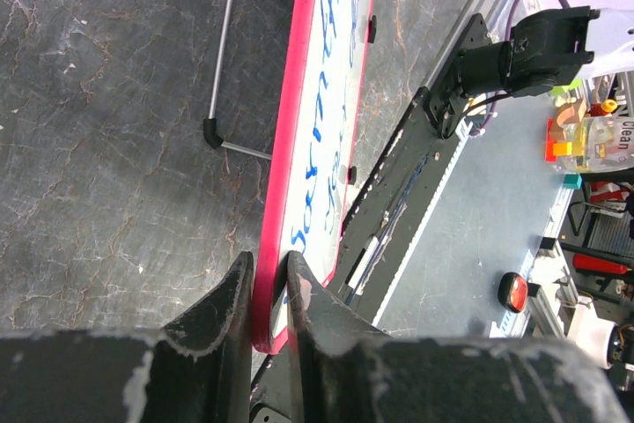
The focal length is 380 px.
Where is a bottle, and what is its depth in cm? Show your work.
Position in the image: (604, 137)
Edge pixels: (600, 116), (600, 172)
Size in the image = 172 - 116 = 56 px
Real size ≈ 11.5 cm
Depth = focal length × real size / size in the image = 380 × 11.5 / 56 = 78.0 cm
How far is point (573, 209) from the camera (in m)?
3.676
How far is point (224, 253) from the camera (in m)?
0.338
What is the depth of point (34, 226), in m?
0.250
